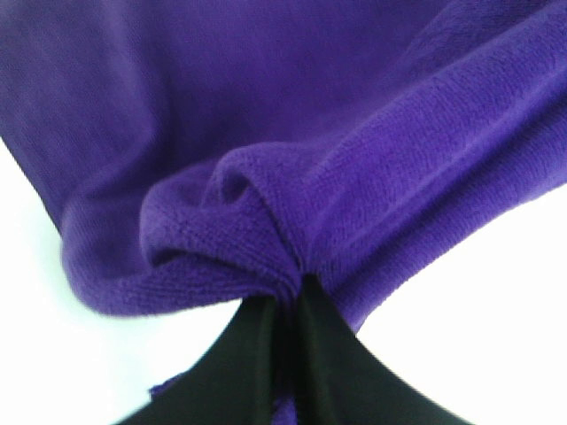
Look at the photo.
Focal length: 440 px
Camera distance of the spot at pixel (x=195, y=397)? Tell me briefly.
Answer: About 6.5 cm from the camera.
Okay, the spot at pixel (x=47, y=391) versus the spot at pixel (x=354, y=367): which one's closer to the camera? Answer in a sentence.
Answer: That would be the spot at pixel (x=354, y=367).
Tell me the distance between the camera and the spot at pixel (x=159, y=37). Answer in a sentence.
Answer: I'd say 21.4 cm.
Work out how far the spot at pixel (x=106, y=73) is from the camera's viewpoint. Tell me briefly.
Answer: 21.8 cm, roughly.
